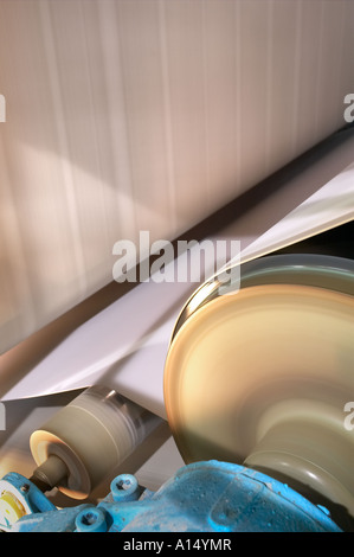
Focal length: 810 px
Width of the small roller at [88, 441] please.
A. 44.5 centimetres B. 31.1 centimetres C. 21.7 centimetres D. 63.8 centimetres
C
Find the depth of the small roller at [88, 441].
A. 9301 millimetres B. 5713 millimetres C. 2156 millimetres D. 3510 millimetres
C
